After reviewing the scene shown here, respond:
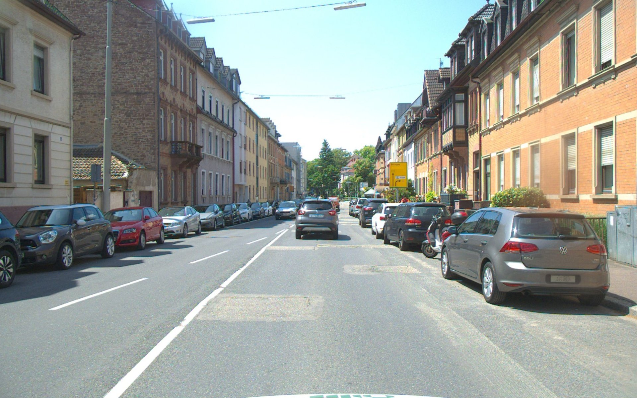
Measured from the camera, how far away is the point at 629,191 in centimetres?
1364

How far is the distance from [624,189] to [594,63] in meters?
3.89

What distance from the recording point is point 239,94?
197ft

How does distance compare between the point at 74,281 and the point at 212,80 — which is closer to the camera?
the point at 74,281

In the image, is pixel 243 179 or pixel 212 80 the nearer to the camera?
pixel 212 80

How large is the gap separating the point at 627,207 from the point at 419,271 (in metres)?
4.88

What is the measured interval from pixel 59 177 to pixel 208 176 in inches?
935

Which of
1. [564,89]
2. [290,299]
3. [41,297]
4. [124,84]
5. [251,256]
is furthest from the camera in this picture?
[124,84]

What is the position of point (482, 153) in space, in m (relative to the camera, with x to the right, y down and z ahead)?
(8.45, -2.17, 28.44)

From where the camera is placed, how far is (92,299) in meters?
9.29

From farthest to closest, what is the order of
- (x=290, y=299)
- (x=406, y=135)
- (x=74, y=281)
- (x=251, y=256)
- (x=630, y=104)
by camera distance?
(x=406, y=135)
(x=251, y=256)
(x=630, y=104)
(x=74, y=281)
(x=290, y=299)

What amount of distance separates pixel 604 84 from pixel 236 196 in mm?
45770

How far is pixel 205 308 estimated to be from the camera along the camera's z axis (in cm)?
792

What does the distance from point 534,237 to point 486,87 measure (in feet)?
69.2

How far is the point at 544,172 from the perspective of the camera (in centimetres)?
1970

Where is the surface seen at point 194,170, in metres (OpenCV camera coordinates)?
(-9.80, -1.82, 40.78)

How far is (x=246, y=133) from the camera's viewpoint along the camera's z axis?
6005 centimetres

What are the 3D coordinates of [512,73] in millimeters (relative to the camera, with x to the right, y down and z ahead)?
(8231, -5073, 23330)

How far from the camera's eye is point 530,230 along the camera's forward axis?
8.98 metres

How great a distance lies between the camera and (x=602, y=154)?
50.6 feet

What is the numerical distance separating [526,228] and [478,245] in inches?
33.0

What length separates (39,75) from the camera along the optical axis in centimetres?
2056

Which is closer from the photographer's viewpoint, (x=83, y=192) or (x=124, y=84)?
(x=83, y=192)
